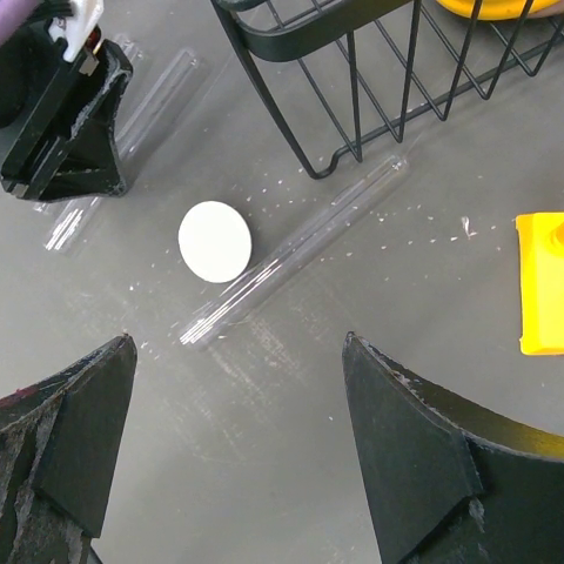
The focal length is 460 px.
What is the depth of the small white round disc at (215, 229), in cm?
29.5
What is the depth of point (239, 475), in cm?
28.1
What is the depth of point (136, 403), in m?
0.307
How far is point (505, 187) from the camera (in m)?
0.270
